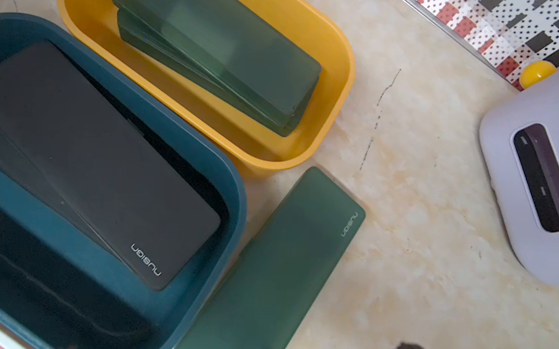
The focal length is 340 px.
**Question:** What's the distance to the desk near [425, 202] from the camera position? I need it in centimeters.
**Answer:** 39.3cm

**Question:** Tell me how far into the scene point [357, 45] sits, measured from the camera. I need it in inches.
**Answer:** 17.2in

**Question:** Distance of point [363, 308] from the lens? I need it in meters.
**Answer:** 0.329m

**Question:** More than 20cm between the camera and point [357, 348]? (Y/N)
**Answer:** Y

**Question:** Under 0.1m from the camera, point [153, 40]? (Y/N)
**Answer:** N

